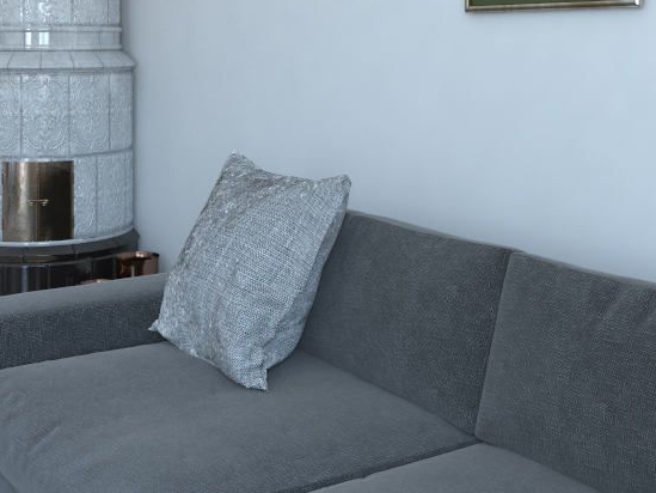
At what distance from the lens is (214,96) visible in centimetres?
385

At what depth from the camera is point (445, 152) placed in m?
2.82

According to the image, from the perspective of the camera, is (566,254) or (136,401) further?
(566,254)

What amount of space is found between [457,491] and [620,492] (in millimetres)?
276

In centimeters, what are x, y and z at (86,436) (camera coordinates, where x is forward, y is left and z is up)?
(218, 48, -36)

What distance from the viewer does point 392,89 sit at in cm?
298

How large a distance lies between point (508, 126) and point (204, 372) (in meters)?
0.94

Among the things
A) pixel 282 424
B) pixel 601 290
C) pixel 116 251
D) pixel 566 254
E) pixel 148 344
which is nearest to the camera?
pixel 601 290

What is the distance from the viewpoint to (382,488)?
1.90 metres

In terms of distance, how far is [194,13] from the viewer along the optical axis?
3.93 metres

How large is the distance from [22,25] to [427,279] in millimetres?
2397

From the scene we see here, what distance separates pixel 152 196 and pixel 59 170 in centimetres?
42

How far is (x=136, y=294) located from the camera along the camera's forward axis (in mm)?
2802

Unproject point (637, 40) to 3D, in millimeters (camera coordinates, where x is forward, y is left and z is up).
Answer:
(2244, -675, 443)

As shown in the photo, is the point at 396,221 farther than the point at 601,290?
Yes

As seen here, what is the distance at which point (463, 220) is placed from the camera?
2.80 meters

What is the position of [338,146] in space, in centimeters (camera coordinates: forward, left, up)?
(323, -3, 30)

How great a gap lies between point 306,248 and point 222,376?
0.34 meters

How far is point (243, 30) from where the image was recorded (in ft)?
11.9

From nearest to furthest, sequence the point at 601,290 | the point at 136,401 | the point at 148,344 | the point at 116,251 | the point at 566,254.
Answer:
the point at 601,290 < the point at 136,401 < the point at 566,254 < the point at 148,344 < the point at 116,251

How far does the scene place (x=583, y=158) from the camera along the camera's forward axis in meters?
2.42

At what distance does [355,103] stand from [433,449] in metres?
1.28

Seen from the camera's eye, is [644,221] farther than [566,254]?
No
